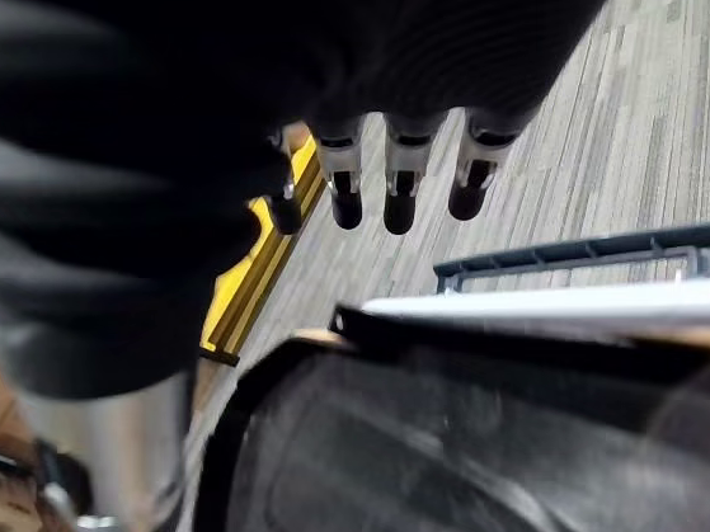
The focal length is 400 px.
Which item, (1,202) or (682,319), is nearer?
(1,202)

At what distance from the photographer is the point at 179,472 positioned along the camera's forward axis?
0.433 ft

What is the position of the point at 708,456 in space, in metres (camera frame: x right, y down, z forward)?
(0.115, 0.062, 0.132)

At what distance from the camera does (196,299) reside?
0.086 meters

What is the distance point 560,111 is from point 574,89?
71mm

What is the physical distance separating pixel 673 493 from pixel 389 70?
154mm

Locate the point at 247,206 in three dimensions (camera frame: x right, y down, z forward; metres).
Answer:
(-0.022, -0.012, 0.081)

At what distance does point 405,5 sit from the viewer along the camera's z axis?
0.213 ft

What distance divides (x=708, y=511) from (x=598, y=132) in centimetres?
104.4

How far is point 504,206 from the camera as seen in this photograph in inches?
41.67

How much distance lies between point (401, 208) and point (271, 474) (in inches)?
7.12

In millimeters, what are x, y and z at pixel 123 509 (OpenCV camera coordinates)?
(-71, 75, 119)

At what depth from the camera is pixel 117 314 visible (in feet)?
0.256

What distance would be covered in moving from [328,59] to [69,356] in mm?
77

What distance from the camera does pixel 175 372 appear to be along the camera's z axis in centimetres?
9.8

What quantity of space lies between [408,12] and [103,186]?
0.189 feet

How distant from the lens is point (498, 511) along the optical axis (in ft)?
0.508

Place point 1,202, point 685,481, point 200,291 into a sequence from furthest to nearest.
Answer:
point 685,481
point 200,291
point 1,202

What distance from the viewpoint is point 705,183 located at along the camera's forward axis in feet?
2.456

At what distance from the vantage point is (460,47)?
7.5 centimetres

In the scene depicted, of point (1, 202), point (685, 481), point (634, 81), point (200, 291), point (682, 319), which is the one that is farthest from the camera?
point (634, 81)

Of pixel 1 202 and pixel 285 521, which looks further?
pixel 285 521

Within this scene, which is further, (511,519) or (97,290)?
(511,519)
